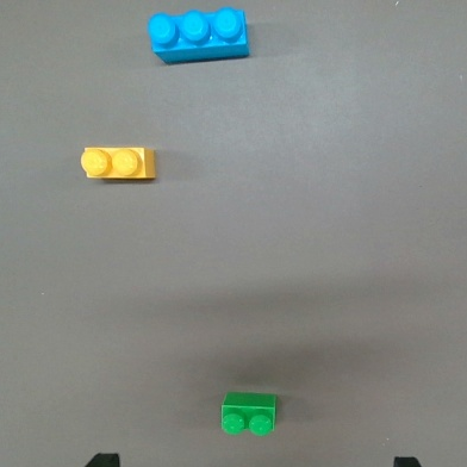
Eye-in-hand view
Two claims: the yellow block at x=100, y=161 is to the left of the blue brick at x=193, y=36, or the yellow block at x=100, y=161 is to the right of the blue brick at x=193, y=36, from the camera's view. Which direction appears in the true claim: left or right?
[A] left
[B] right
[A]
To widen the gap between the yellow block at x=100, y=161 and the blue brick at x=193, y=36 by nudging only the blue brick at x=193, y=36, which side of the blue brick at x=193, y=36 do you touch, right or left, in the camera's view?
[A] right
[B] left
[B]
Starting a slow upward pan at the bottom of the picture, which would a viewer see before the other: the small green two-stud brick at x=251, y=411 or the blue brick at x=193, y=36?
[A] the small green two-stud brick
[B] the blue brick
[A]
